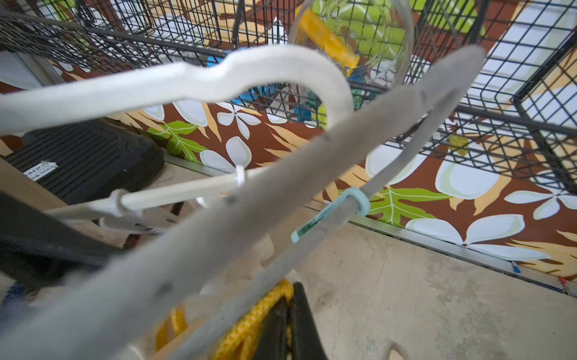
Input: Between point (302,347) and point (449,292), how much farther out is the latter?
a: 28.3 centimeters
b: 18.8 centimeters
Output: a
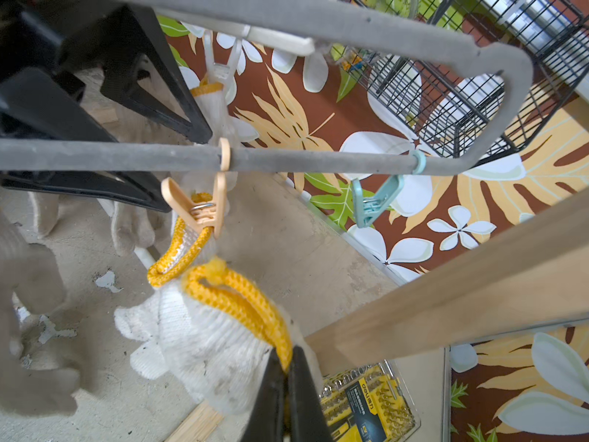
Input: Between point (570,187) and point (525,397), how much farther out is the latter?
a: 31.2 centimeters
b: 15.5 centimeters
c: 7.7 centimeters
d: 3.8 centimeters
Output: c
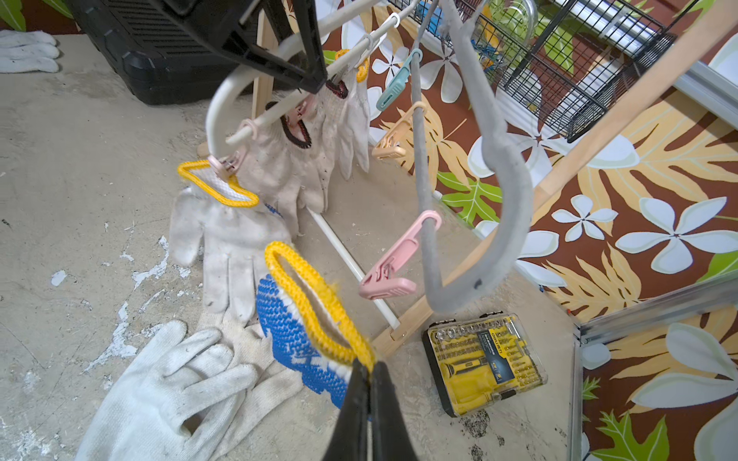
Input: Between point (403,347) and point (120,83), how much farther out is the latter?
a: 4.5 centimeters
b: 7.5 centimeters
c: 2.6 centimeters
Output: b
